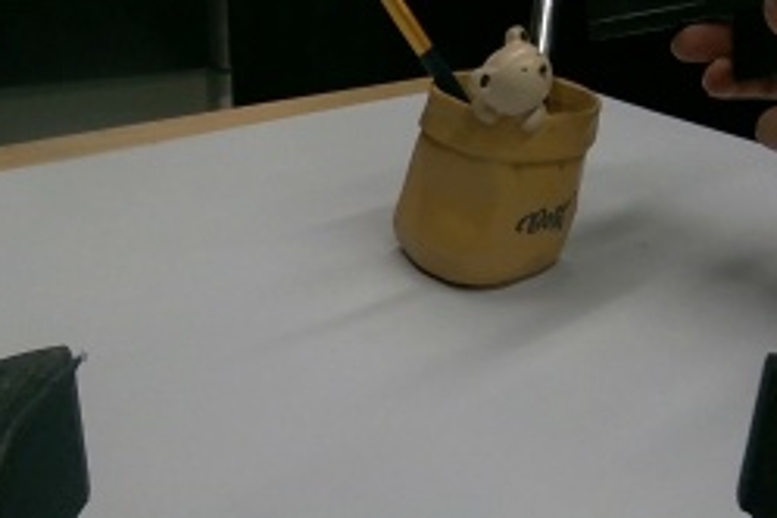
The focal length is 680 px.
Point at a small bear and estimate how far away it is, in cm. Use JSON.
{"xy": [516, 76], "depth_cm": 24.6}
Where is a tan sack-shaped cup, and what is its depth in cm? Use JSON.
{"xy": [488, 201], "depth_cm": 28.0}
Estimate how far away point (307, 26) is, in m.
1.879
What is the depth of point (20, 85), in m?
1.513
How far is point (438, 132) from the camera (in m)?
0.280
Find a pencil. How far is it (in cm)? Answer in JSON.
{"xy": [429, 60], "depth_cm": 28.3}
